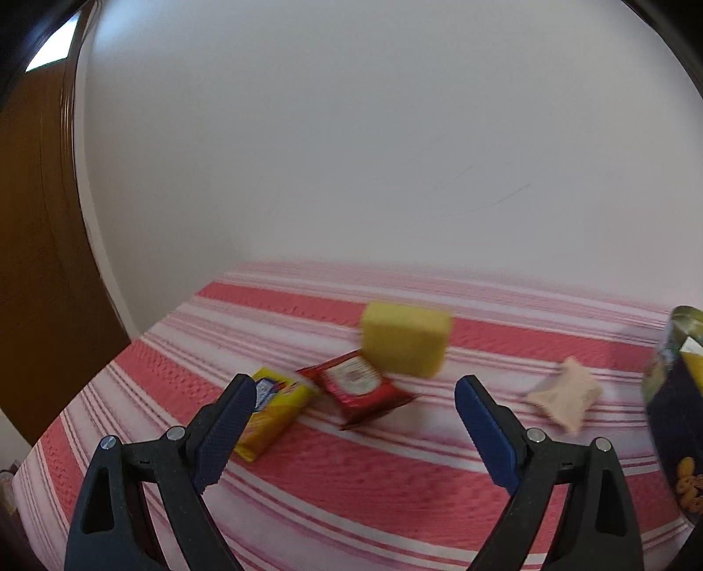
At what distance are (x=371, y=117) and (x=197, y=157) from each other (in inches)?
13.68

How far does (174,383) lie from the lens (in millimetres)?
226

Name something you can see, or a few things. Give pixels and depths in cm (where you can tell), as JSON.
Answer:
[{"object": "red sachet", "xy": [363, 389], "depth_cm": 17.6}, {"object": "yellow block", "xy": [404, 345], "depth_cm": 19.5}, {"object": "yellow packet", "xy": [275, 415], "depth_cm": 17.0}, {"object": "brown door", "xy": [31, 264]}]

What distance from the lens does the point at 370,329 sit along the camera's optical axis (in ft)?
0.661

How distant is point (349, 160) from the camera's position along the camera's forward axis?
336 millimetres

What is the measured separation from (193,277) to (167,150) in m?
0.316

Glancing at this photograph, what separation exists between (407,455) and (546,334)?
0.201 m

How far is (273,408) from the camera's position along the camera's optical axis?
0.174 m

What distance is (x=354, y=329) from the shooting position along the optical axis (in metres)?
0.288

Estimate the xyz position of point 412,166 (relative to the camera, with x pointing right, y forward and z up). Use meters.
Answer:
(0.072, 0.312, 0.168)

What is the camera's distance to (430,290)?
1.113ft

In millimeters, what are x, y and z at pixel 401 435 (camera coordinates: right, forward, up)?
(31, 171, -96)

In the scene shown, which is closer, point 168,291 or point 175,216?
point 175,216

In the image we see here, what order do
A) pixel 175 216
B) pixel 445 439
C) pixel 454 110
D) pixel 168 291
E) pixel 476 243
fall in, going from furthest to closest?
pixel 168 291, pixel 175 216, pixel 476 243, pixel 454 110, pixel 445 439

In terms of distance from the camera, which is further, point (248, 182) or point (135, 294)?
point (135, 294)

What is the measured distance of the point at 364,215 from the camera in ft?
1.223

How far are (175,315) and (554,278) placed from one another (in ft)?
1.834

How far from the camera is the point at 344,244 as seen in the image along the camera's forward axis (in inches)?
16.10
